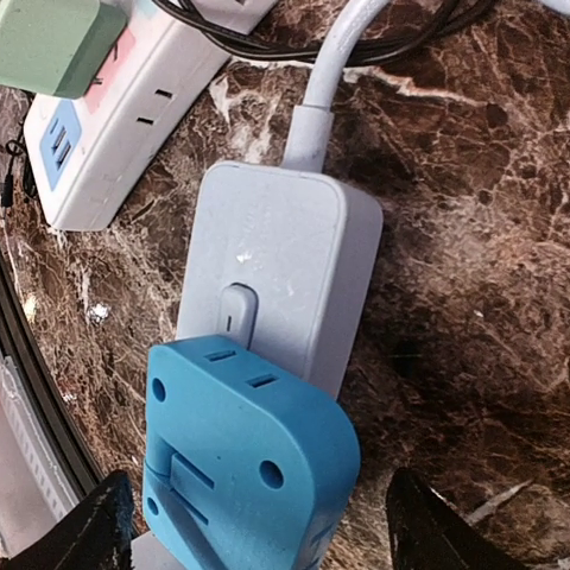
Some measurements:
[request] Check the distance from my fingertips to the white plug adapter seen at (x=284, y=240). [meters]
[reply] That's about 0.062 meters.
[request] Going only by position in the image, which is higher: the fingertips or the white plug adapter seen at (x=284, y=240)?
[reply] In the image, the white plug adapter seen at (x=284, y=240) appears higher than the fingertips.
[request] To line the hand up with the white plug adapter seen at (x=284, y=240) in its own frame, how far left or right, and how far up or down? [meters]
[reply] Shift 0.005 meters right and 0.058 meters up.
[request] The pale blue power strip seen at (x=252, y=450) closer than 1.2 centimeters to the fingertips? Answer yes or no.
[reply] No
